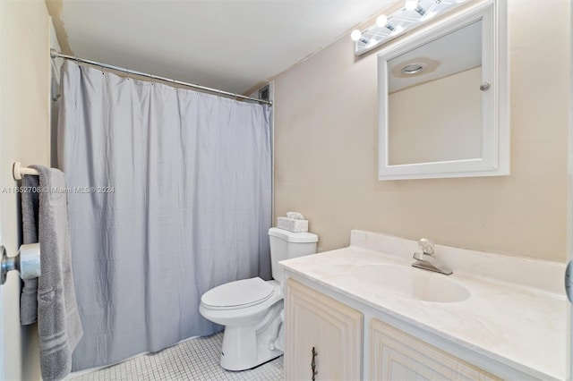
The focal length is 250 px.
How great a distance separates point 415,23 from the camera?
118cm

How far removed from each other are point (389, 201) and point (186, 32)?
1575mm

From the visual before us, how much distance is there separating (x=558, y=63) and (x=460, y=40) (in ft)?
1.11

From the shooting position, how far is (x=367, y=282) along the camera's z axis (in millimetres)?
1133

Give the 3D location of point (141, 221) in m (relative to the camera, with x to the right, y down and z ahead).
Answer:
(-0.99, 0.21, 1.72)

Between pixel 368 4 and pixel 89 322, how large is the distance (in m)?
2.45

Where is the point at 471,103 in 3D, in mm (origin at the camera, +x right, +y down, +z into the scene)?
(749, -354, 1016)

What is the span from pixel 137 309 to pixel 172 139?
3.95ft

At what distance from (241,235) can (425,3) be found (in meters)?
1.87

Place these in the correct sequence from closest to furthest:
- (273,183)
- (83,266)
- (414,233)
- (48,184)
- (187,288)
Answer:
(48,184), (414,233), (83,266), (187,288), (273,183)

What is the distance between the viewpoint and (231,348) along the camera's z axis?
1.58 meters

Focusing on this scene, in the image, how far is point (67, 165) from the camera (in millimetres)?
1498

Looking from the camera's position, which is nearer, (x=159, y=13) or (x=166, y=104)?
(x=159, y=13)

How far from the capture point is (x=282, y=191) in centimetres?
214

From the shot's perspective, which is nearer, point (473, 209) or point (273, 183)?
point (473, 209)

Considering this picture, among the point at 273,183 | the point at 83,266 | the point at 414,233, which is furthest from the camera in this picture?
the point at 273,183

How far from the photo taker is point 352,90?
1495 mm

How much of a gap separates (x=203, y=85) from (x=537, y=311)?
102 inches

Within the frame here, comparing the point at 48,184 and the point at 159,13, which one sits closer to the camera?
the point at 48,184

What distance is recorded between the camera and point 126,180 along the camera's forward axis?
1.67 m

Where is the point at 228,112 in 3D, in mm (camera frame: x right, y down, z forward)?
(-480, -652, 2086)

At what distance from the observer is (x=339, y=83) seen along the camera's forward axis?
1577 mm

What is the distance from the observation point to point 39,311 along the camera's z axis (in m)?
0.81
